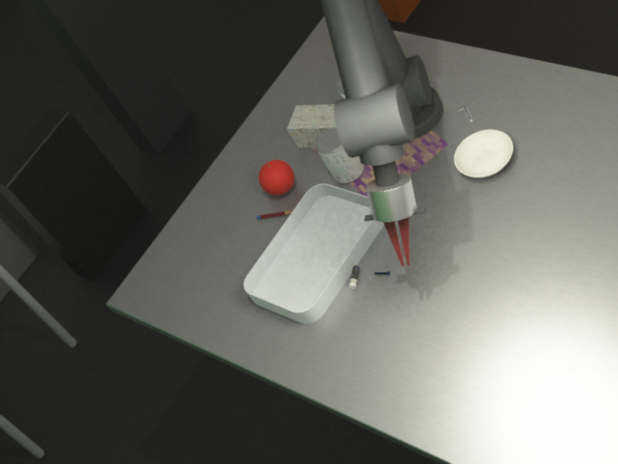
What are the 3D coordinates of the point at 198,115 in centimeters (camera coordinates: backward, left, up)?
(-420.0, 38.7, 40.6)

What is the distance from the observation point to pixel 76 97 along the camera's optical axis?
4537mm

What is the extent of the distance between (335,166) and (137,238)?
1.500 meters

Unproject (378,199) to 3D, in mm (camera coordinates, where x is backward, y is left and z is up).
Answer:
(-2195, -126, 60)

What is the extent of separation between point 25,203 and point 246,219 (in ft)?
3.806

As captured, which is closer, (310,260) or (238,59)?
(310,260)

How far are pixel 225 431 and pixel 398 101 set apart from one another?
4.919 feet

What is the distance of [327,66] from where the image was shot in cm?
289.2

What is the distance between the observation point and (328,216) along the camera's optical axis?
2597mm

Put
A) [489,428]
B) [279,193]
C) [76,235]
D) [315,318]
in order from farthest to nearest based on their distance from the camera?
[76,235]
[279,193]
[315,318]
[489,428]

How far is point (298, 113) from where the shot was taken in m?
2.729

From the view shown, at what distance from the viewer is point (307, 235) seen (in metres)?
2.588

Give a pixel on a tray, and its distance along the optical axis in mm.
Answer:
(313, 254), 2549 mm

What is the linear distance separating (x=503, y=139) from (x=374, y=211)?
0.440 meters

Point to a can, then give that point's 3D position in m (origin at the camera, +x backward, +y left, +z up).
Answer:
(337, 158), at (-2.568, -0.062, 0.158)

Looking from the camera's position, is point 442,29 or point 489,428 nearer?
point 489,428

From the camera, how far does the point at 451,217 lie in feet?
8.094

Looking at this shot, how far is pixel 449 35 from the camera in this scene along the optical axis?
12.958ft

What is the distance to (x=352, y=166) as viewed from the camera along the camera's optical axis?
2.601 meters
